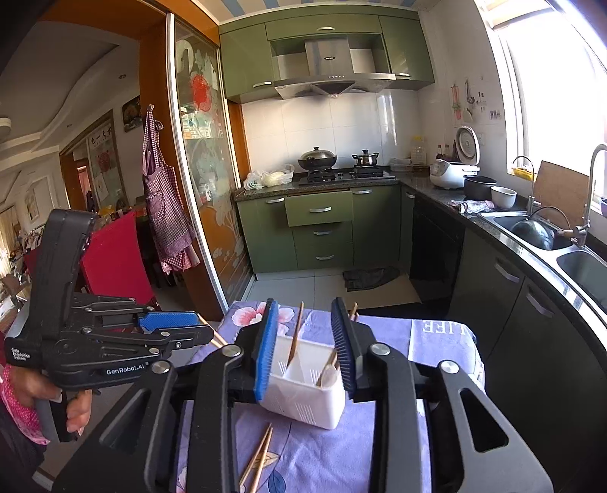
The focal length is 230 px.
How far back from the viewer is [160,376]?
0.060 metres

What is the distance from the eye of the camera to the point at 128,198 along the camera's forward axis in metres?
2.383

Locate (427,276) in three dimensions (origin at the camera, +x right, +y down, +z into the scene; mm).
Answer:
(776, 162, 1291)

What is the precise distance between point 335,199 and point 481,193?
97.1 centimetres

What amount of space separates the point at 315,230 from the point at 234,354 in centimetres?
175.2

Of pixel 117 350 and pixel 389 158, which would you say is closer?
pixel 117 350

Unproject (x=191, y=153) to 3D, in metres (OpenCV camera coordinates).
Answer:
(-0.658, -0.579, 1.194)

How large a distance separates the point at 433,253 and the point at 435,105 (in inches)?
55.35

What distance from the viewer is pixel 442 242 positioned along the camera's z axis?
1.050 m

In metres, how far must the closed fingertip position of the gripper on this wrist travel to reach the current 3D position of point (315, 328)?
0.412

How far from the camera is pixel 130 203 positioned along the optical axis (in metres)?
2.404

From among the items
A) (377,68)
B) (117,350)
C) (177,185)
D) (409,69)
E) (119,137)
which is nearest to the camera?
(117,350)

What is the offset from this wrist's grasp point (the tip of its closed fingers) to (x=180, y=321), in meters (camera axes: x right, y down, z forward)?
(-0.112, 0.028, 0.058)

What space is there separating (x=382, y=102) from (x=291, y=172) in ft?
3.729

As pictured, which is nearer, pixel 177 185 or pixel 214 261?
pixel 177 185

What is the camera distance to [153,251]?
218.7cm

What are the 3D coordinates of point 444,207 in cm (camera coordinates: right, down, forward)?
(68.3, -20.6, 95.6)

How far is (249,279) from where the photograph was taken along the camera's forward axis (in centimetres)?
200.0

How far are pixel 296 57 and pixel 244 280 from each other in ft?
6.932

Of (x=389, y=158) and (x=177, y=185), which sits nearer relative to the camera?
(x=177, y=185)

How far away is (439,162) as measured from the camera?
1.206 meters

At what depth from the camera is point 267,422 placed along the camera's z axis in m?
0.313

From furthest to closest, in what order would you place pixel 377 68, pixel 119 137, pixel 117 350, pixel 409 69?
pixel 119 137
pixel 377 68
pixel 409 69
pixel 117 350

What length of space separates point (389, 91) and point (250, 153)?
4.981ft

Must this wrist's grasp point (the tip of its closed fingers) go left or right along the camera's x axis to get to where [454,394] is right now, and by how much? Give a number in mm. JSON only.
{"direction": "right", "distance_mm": 46}

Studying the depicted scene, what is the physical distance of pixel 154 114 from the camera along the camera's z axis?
1007mm

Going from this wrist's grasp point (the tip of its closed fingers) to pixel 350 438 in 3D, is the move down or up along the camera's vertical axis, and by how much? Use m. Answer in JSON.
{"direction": "down", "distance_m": 0.254}
